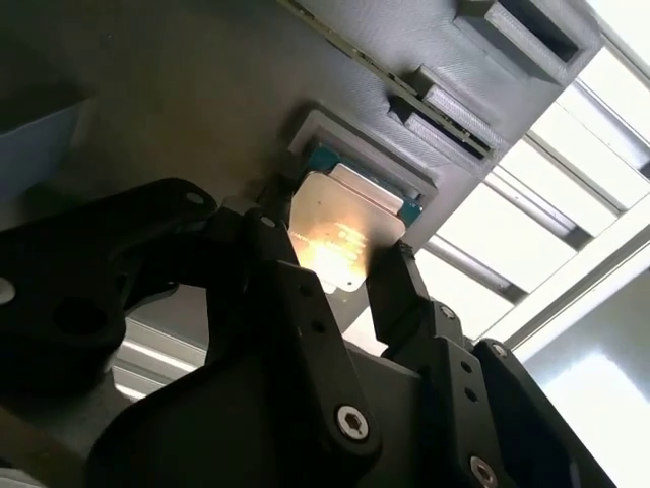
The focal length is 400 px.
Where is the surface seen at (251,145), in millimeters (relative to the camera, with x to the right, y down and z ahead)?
(-28, -37, 154)

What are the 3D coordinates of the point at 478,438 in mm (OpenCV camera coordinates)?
(28, 36, 73)

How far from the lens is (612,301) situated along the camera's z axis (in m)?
0.212

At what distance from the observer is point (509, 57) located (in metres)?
0.134

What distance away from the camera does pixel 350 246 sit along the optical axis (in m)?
0.148

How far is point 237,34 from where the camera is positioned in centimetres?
13.4

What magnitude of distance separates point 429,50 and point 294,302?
0.105m

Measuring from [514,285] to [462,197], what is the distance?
2.60 inches

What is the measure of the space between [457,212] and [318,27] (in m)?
0.096

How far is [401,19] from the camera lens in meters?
0.133

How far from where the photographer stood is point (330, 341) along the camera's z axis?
0.077m

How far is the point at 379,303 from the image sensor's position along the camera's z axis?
0.145m

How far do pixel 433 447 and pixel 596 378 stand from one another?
0.761ft

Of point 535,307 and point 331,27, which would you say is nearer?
point 331,27

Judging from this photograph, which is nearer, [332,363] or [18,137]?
[332,363]

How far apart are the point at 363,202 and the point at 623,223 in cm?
13.1

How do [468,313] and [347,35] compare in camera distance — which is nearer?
[347,35]

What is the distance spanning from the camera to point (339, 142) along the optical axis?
0.139m

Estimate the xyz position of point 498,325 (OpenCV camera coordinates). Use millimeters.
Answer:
(94, 44, 215)

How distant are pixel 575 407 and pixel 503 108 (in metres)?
0.217

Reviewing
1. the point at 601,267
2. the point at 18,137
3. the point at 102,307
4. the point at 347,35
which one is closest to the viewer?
the point at 102,307

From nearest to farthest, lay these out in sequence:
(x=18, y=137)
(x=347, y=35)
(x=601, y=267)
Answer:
(x=18, y=137)
(x=347, y=35)
(x=601, y=267)

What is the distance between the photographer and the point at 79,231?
0.258 ft
